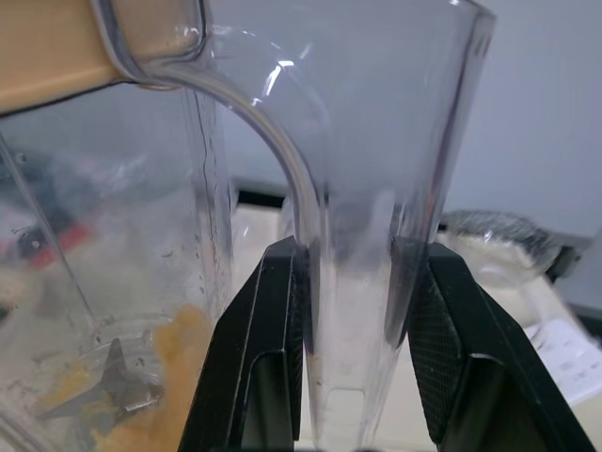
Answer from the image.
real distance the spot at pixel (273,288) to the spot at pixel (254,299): 0.4 cm
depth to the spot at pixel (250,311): 6.5 cm
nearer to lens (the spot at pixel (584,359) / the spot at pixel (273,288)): The spot at pixel (273,288)
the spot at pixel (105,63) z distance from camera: 6.0 cm
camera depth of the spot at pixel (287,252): 7.6 cm
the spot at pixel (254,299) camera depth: 6.7 cm
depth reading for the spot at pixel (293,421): 6.9 cm
